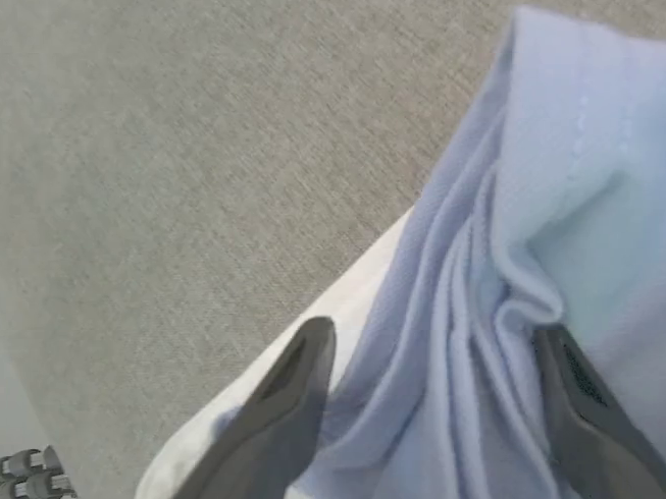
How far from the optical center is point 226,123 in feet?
0.534

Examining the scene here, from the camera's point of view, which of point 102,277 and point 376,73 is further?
point 102,277

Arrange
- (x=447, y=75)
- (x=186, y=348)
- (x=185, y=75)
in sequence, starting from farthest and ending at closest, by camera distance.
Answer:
(x=185, y=75), (x=186, y=348), (x=447, y=75)

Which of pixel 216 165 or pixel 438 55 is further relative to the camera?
pixel 216 165

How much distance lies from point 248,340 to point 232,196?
1.70 inches

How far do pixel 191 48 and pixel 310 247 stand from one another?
86mm

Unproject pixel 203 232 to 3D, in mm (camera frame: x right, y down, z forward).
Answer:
(-37, -4, 158)

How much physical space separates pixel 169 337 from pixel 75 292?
0.049m

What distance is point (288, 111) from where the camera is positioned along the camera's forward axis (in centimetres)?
15.2

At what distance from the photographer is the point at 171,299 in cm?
16.0

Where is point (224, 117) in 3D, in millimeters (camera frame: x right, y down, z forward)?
(-31, -40, 164)

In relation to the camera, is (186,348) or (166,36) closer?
(186,348)

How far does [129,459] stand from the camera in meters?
0.159

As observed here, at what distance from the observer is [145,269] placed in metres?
0.168

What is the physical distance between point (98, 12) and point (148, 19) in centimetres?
2.8

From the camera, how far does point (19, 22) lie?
0.769 feet

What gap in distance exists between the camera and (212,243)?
156mm

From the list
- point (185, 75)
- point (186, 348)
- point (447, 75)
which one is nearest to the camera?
point (447, 75)

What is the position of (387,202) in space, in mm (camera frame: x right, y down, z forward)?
(14, -12, 130)

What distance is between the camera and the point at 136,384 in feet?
0.532

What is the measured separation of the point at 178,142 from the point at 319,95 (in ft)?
0.168

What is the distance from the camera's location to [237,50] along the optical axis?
167 millimetres
